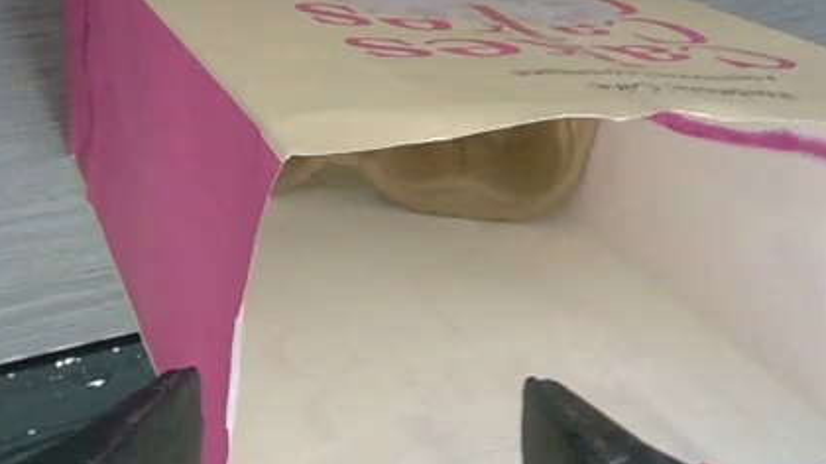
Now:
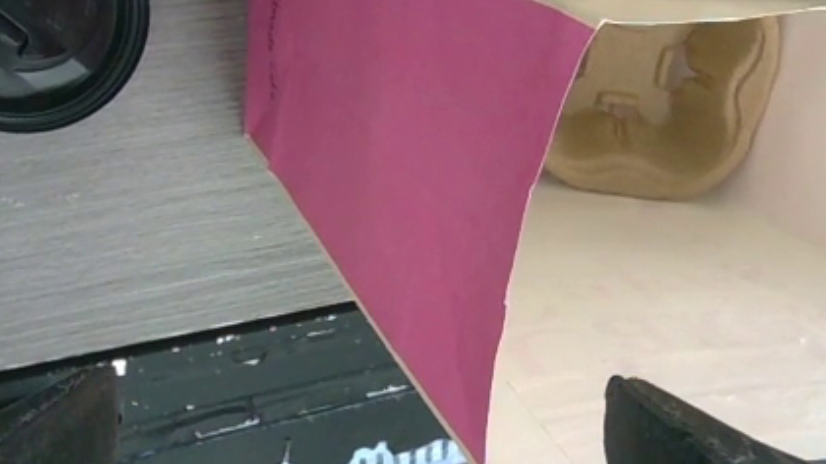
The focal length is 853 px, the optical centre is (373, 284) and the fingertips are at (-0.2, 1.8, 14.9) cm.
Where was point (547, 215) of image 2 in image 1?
[372, 246]
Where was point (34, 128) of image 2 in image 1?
out of view
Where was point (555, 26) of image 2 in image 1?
[259, 142]
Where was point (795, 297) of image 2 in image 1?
[611, 333]
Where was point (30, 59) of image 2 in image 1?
out of view
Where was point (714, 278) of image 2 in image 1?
[535, 313]
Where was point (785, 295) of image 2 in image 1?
[602, 331]
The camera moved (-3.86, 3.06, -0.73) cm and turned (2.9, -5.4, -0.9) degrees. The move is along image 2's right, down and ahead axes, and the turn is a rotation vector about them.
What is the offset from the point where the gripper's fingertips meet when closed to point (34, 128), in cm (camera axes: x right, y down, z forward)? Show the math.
Same point in image 1: out of view, so can't triangulate
Depth ~ 31.7 cm
Right of the camera = (x - centre x) * depth / focal length = (34 - 373) * 31.7 / 853 = -12.6 cm
Down from the camera = (y - centre y) * depth / focal length = (128 - 284) * 31.7 / 853 = -5.8 cm
From the fingertips = (right, down, depth) - fingertips = (-12.6, -5.8, 31.7) - (-0.2, 1.8, 14.9) = (-12.4, -7.6, 16.8) cm
Between the fingers? no
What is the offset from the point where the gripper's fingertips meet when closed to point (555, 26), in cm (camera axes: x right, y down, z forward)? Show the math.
Same point in image 1: (259, 142)
Lens distortion: small
Without the rotation = (259, 142) rotated by (-2.9, 5.4, 0.9) degrees = (342, 186)
Parallax in x = 342 - 555 = -213 px
Pixels from centre = 342 - 373 = -31 px
Depth = (focal length * move right - pixels from centre * move ahead) / parallax = (853 * (-3.86) - (-31) * (-0.73)) / (-213) = (-3292.58 - 22.63) / (-213) = -3315.21 / (-213) = 15.6 cm
Right of the camera = (x - centre x) * depth / focal length = (555 - 373) * 15.6 / 853 = 3.3 cm
Down from the camera = (y - centre y) * depth / focal length = (26 - 284) * 15.6 / 853 = -4.7 cm
From the fingertips = (right, down, depth) - fingertips = (3.3, -4.7, 15.6) - (-0.2, 1.8, 14.9) = (3.5, -6.5, 0.7) cm
Between the fingers? no
